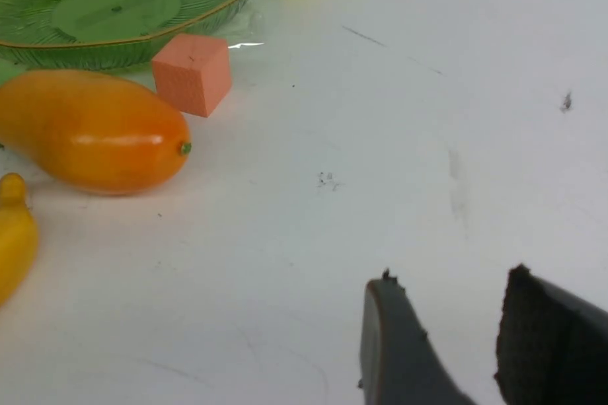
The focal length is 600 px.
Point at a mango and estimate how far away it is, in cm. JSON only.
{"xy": [85, 132], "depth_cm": 28.7}
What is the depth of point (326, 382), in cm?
23.7
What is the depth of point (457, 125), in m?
0.34
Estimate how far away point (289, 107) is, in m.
0.37
